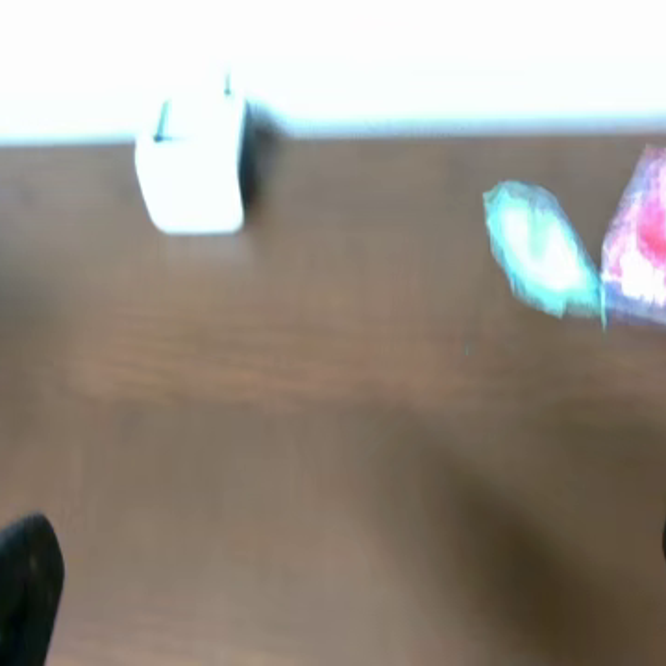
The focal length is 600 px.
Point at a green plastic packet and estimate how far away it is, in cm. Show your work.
Position in the image: (541, 256)
Edges: (507, 275), (577, 238)
Size in the image = √((577 − 507)² + (275 − 238)²) = 79 px
Real size ≈ 5.6 cm
Depth = focal length × real size / size in the image = 600 × 5.6 / 79 = 42.5 cm
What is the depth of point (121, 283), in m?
0.499
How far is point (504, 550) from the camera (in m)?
0.330
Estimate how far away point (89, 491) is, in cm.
37.9
